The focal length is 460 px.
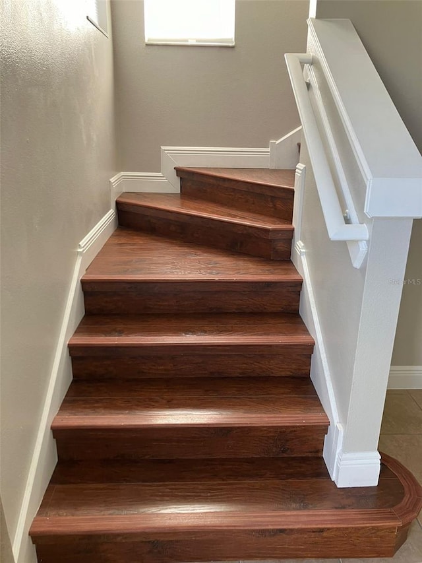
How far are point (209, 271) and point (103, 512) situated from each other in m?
1.11

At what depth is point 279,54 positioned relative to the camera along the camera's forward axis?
3027 mm

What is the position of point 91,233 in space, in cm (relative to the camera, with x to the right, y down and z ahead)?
(-59, -24, 227)

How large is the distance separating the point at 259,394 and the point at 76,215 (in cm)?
108

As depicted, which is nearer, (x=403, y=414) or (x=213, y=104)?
(x=403, y=414)

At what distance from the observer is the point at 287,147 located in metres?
3.16

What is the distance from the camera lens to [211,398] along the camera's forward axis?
71.9 inches

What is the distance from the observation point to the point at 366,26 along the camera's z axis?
174 cm

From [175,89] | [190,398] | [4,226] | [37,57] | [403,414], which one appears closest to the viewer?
[4,226]

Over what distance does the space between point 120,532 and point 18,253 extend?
91 centimetres

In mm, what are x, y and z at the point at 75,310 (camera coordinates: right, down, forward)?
(-574, 123, 1967)

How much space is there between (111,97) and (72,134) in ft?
3.61

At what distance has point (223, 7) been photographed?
3029 millimetres

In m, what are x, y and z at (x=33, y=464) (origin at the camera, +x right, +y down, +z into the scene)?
(-0.56, 0.58, 1.47)

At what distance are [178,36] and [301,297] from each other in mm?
2023

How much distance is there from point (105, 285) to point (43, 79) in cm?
88

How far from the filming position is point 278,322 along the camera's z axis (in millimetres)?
2078

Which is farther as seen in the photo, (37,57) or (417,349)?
(417,349)

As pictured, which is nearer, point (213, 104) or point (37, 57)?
point (37, 57)

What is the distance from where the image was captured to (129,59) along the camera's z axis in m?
2.99

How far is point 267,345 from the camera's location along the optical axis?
1.91 meters

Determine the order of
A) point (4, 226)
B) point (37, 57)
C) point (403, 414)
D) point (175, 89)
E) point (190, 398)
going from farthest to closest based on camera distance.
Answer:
point (175, 89) > point (403, 414) > point (190, 398) > point (37, 57) > point (4, 226)

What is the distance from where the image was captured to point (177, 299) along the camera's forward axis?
2.13m
